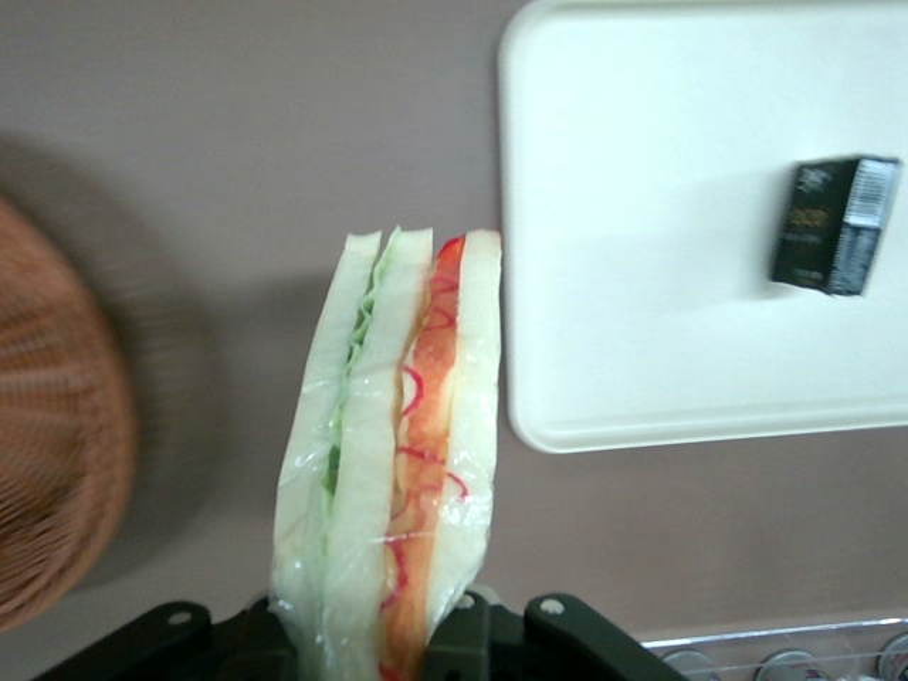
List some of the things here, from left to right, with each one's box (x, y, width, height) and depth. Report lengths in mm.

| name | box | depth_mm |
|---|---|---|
| brown wicker basket | [0, 199, 136, 432] | 324 |
| white tray | [499, 0, 409, 453] | 325 |
| small black box | [770, 156, 131, 139] | 294 |

